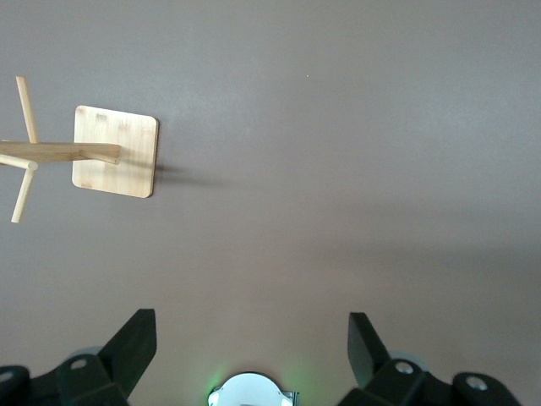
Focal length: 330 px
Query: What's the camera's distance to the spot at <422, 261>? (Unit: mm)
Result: 669
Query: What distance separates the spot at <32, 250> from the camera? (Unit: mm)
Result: 691
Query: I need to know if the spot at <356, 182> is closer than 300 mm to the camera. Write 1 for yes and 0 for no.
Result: 0
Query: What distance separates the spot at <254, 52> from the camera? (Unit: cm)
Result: 60.9
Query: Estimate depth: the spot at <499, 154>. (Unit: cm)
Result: 62.8
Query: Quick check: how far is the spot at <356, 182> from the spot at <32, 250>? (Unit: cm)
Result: 69.2
